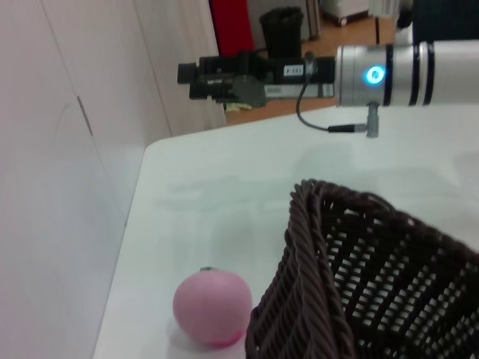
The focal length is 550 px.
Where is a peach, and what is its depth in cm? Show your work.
Position in the image: (212, 309)
Opposite edges: (203, 346), (220, 269)
Apparent size = sqrt((220 - 203)^2 + (346 - 269)^2) = 79 px
Actual size: about 6.5 cm
Distance from the camera = focal length * actual size / apparent size = 550 * 6.5 / 79 = 45.3 cm
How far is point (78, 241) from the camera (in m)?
0.478
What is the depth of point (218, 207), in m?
0.611
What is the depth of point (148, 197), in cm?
65.7
